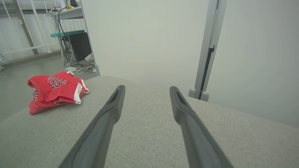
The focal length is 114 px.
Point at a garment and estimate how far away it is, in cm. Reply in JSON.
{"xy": [56, 87], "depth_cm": 35.7}
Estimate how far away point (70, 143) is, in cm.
25.6
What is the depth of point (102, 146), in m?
0.062
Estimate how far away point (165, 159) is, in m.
0.217
